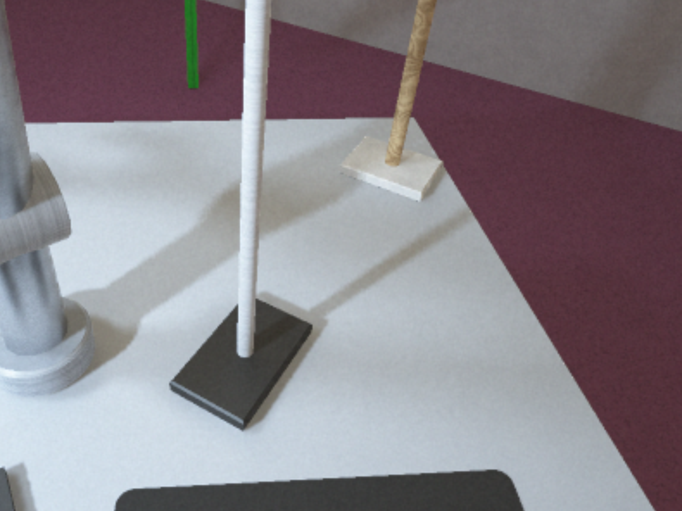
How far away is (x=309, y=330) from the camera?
1.934 ft

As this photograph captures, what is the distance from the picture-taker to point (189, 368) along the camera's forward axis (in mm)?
530

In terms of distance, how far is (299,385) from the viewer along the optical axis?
1.812 ft

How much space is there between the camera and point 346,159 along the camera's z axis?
814mm

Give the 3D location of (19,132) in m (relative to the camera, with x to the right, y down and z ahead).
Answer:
(-0.206, -0.079, 0.358)

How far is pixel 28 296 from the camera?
44.9 cm

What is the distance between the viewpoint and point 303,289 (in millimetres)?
643

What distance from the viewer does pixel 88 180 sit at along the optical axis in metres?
0.733

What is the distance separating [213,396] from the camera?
51.4 centimetres

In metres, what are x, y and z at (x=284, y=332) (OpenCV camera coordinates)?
(-0.057, 0.074, 0.576)

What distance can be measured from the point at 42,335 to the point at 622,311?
1451 millimetres

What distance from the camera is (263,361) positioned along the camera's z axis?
1.797ft

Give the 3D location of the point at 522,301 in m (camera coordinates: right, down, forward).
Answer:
(0.196, 0.049, 0.675)
